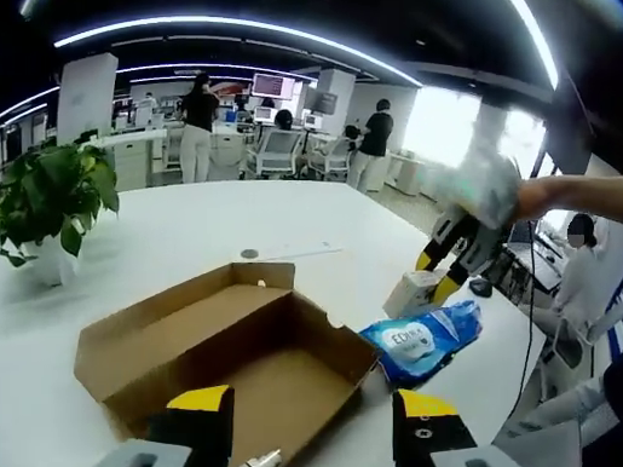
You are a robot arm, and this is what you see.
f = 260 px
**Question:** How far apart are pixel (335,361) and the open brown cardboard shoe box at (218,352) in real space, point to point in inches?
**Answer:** 6.4 inches

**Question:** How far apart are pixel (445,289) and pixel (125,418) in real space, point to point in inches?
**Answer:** 16.1 inches

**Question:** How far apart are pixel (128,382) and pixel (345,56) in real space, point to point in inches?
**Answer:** 215.2 inches

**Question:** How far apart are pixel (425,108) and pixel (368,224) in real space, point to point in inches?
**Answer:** 186.2 inches

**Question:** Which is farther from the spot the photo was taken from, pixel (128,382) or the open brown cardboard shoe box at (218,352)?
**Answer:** the open brown cardboard shoe box at (218,352)

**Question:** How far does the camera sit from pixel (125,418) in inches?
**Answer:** 6.4 inches

